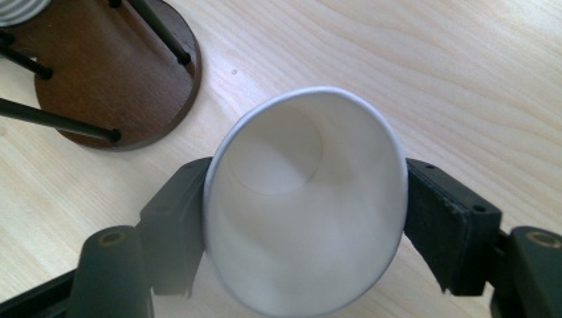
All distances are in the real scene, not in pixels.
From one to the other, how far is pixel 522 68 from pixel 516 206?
8.6 cm

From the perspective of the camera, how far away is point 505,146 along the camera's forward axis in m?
0.17

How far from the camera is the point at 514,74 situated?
17.8cm

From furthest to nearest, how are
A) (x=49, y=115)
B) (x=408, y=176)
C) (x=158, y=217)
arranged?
(x=49, y=115)
(x=408, y=176)
(x=158, y=217)

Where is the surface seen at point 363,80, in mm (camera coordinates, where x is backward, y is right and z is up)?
(-183, 53, 50)

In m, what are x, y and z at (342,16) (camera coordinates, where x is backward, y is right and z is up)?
(-0.189, 0.041, 0.094)

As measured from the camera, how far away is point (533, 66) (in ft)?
0.58

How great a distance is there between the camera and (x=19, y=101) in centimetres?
19.4

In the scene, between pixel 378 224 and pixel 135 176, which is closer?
pixel 378 224

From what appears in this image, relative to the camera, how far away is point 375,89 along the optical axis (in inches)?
7.16

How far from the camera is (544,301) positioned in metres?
0.05

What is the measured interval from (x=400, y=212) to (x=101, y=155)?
0.18 metres

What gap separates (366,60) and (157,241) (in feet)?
0.55

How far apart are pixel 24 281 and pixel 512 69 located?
33.0cm

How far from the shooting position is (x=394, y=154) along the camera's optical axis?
0.287 feet

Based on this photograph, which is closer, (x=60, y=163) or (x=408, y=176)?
(x=408, y=176)

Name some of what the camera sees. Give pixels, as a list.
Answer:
- white paper cup (305, 204)

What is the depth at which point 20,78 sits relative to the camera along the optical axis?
0.643 ft
